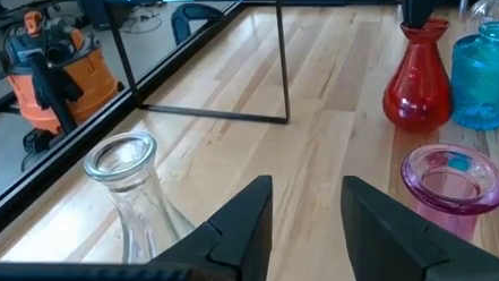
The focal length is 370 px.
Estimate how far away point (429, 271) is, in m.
0.059
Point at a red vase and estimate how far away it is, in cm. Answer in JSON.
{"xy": [418, 95], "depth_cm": 35.6}
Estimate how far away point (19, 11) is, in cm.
335.9
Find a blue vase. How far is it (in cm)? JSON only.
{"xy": [493, 57], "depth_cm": 33.2}
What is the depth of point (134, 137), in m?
0.191
